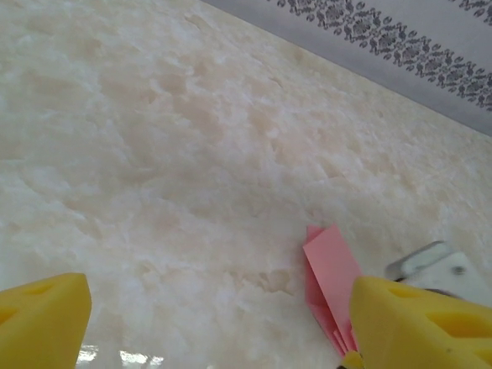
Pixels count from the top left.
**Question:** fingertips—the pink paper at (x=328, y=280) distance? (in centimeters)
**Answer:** 32.5 cm.

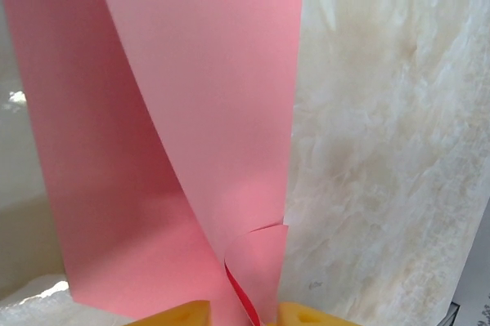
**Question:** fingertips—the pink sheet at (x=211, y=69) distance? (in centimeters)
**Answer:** 7.8 cm.

